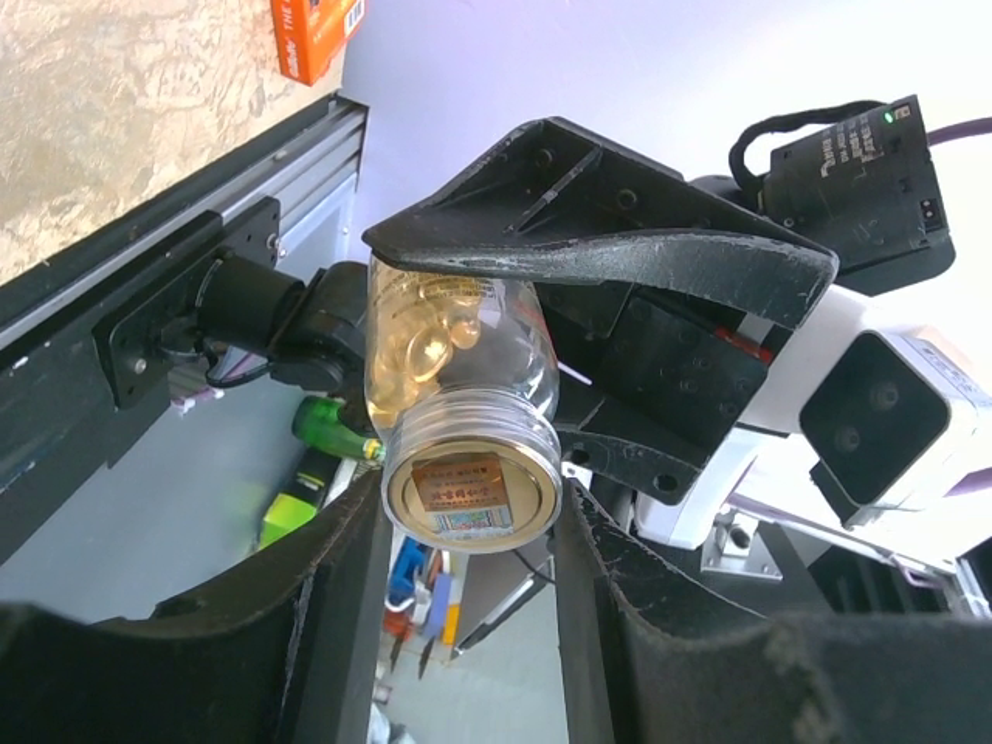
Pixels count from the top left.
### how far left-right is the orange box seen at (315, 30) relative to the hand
About 12.1 cm to the left, I think.

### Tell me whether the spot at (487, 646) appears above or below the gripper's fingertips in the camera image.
The spot at (487, 646) appears below the gripper's fingertips in the camera image.

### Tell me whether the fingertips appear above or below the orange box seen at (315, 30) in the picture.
The fingertips appear below the orange box seen at (315, 30) in the picture.

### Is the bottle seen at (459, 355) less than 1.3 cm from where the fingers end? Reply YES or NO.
NO

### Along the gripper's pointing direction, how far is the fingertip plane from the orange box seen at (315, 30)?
I'd say 37.4 cm.

